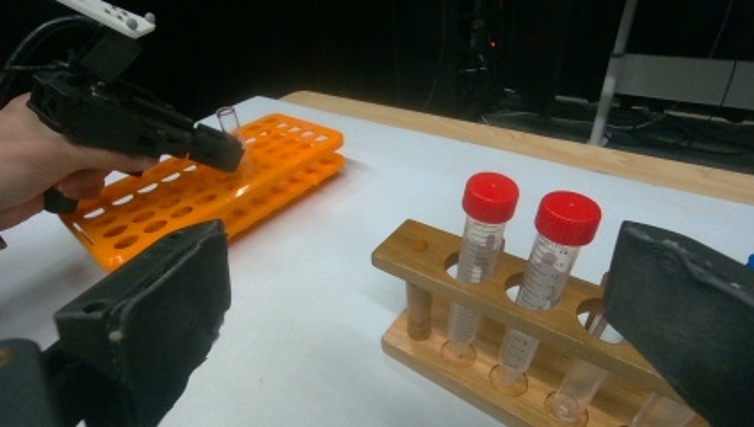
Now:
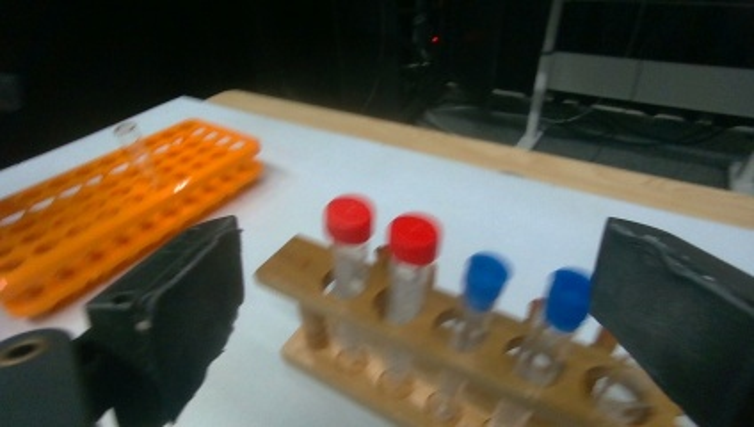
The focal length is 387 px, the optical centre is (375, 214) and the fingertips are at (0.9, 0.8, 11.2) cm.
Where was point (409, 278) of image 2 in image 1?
[556, 261]
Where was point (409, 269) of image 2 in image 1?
[559, 251]
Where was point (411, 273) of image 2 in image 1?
[560, 255]
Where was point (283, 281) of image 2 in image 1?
[401, 263]
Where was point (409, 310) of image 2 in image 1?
[550, 296]
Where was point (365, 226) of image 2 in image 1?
[508, 205]
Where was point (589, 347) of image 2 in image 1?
out of view
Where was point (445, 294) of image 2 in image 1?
[587, 282]
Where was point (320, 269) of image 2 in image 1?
[442, 251]
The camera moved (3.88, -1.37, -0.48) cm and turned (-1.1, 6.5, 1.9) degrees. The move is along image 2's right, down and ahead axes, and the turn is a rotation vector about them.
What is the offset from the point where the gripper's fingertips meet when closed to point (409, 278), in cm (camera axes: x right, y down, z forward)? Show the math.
In image 1: (556, 261)
Lens distortion: small
Without the rotation = (556, 261) rotated by (1.1, -6.5, -1.9) degrees = (506, 247)
Shift in x = 506 − 409 = 97 px
Pixels from centre = 506 − 375 = 131 px
Depth = (focal length × move right − pixels from centre × move ahead) ÷ shift = (387 × 3.88 − 131 × (-0.48)) ÷ 97 = (1501.56 − (-62.88)) ÷ 97 = 1564.44 ÷ 97 = 16.1 cm
Right of the camera = (x − centre x) × depth ÷ focal length = (409 − 375) × 16.1 ÷ 387 = 1.4 cm
Down from the camera = (y − centre y) × depth ÷ focal length = (278 − 214) × 16.1 ÷ 387 = 2.7 cm
Offset = (right, down, depth) − fingertips = (1.4, 2.7, 16.1) − (0.9, 0.8, 11.2) = (0.5, 1.9, 4.9) cm
Between the fingers? no
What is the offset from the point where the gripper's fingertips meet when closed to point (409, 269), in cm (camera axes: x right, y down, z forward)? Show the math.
In image 1: (559, 251)
Lens distortion: small
Without the rotation = (559, 251) rotated by (1.1, -6.5, -1.9) degrees = (508, 237)
Shift in x = 508 − 409 = 99 px
Pixels from centre = 508 − 375 = 133 px
Depth = (focal length × move right − pixels from centre × move ahead) ÷ shift = (387 × 3.88 − 133 × (-0.48)) ÷ 99 = (1501.56 − (-63.84)) ÷ 99 = 1565.4 ÷ 99 = 15.8 cm
Right of the camera = (x − centre x) × depth ÷ focal length = (409 − 375) × 15.8 ÷ 387 = 1.4 cm
Down from the camera = (y − centre y) × depth ÷ focal length = (269 − 214) × 15.8 ÷ 387 = 2.2 cm
Offset = (right, down, depth) − fingertips = (1.4, 2.2, 15.8) − (0.9, 0.8, 11.2) = (0.5, 1.4, 4.6) cm
Between the fingers? no
